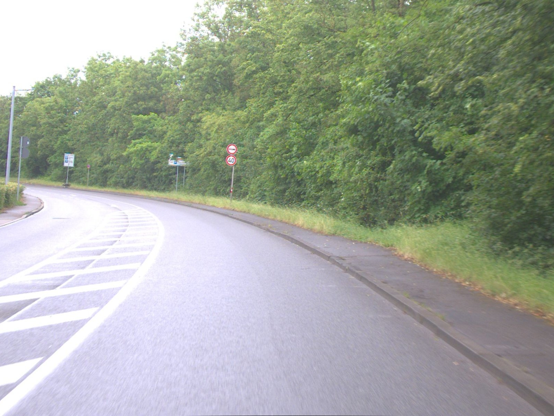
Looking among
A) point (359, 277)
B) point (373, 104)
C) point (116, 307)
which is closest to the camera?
point (116, 307)

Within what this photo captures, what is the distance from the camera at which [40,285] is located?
18003mm

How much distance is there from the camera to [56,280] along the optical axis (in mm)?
18792

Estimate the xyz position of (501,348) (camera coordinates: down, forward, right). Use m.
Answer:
(1.26, 10.76, 2.04)

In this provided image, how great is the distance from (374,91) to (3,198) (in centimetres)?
2529

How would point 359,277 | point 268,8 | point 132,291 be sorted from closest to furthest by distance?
point 132,291
point 359,277
point 268,8

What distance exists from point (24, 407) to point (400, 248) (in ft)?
61.6

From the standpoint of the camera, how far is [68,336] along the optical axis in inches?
472

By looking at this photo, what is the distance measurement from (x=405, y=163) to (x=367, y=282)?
1097 cm

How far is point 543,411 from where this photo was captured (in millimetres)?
8204

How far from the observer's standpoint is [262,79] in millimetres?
78154

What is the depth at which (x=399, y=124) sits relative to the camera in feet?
100

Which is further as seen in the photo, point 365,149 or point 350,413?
point 365,149

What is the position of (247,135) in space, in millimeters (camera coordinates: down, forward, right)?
(-4848, 79934, -2000)

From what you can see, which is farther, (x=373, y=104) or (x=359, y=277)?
(x=373, y=104)

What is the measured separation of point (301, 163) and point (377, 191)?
15.1 metres

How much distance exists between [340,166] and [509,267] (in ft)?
91.9

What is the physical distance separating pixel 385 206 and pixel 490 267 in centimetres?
1993

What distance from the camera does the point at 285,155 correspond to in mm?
57620

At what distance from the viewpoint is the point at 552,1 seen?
16.4 meters

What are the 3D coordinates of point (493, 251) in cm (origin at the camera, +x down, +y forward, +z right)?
(70, 1911, 349)

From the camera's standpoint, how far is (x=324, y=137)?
2000 inches

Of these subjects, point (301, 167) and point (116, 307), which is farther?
point (301, 167)
